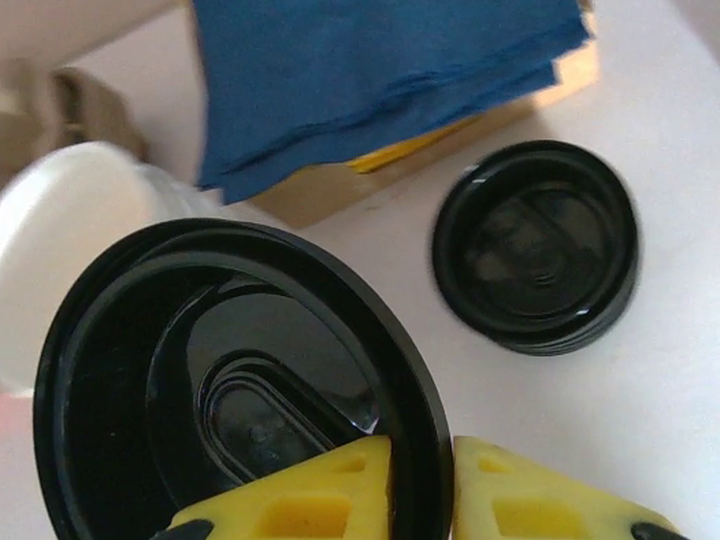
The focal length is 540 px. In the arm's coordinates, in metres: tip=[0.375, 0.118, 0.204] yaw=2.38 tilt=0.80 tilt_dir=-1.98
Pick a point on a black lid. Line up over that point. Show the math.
Black lid: pixel (534, 237)
Spot straight below the gripper: (422, 463)
Gap right in the image ≈ 0.004 m
Gap up in the image ≈ 0.087 m
Image right, in the arm's axes = (cos(yaw), sin(yaw)) = (cos(2.38), sin(2.38)) = (-0.724, 0.690)
Image up, in the arm's axes = (-sin(yaw), cos(yaw)) = (-0.690, -0.724)
Move = gap right · image right + gap up · image up = 0.004 · (-0.724, 0.690) + 0.087 · (-0.690, -0.724) = (-0.063, -0.060) m
Goal = tip + move = (0.375, 0.118) + (-0.063, -0.060) = (0.312, 0.058) m
Distance to move = √((-0.063)² + (-0.060)²) = 0.087 m
Lined up to begin with (within 0.02 m)? 0.087 ≥ 0.02, so no
